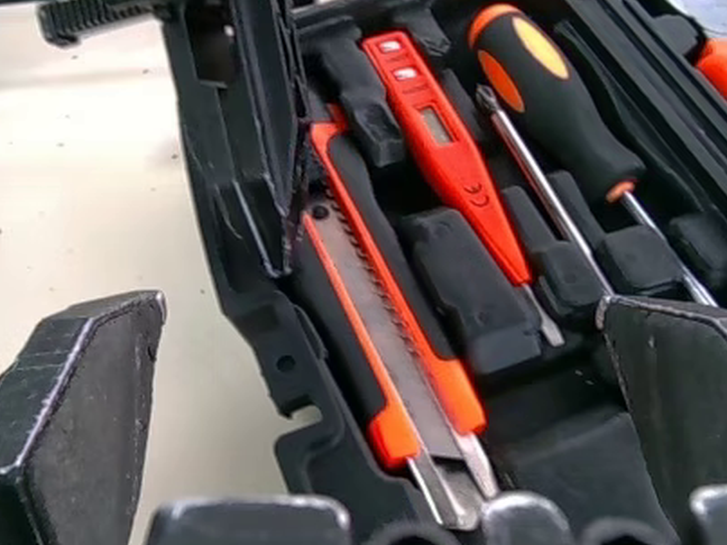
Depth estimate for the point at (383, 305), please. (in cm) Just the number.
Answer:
19.5
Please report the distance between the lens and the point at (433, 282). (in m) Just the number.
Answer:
0.194
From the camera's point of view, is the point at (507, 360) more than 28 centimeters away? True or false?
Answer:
False.
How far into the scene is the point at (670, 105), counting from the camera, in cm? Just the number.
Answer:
22.3
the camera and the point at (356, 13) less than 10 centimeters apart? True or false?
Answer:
False.
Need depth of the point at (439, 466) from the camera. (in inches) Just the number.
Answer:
6.7
